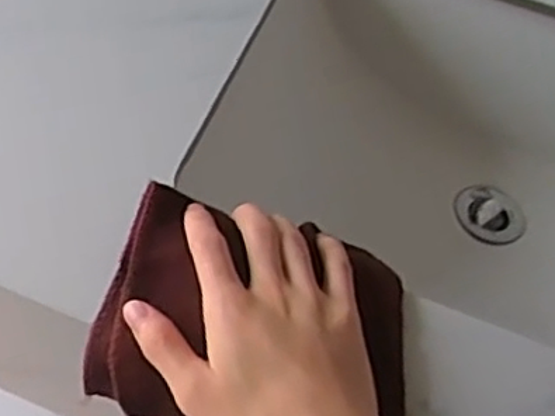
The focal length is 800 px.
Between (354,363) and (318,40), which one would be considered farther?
(318,40)

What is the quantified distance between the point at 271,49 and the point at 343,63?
7.1cm

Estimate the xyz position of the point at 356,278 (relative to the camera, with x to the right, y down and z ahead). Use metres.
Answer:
(0.041, 0.037, 0.436)

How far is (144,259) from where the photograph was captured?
1.407 ft

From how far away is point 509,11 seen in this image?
66.5 centimetres

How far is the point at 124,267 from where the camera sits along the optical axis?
0.426m

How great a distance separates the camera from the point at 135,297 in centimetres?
41.4

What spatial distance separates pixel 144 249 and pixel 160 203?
31 mm

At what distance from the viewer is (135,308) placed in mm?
408

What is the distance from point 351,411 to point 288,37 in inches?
16.28

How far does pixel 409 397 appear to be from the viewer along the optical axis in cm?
41.7

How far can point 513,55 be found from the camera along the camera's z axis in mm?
693

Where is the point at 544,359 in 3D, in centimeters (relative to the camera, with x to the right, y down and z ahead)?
(13.8, 7.8, 43.7)

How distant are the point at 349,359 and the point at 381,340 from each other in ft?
0.112

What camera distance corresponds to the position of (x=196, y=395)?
0.381 m

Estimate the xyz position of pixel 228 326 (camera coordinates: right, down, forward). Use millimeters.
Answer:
(-24, 57, 392)

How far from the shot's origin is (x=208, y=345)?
0.396 metres

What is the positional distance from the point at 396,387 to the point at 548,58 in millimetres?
374

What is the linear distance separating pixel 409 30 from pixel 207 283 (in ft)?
1.280
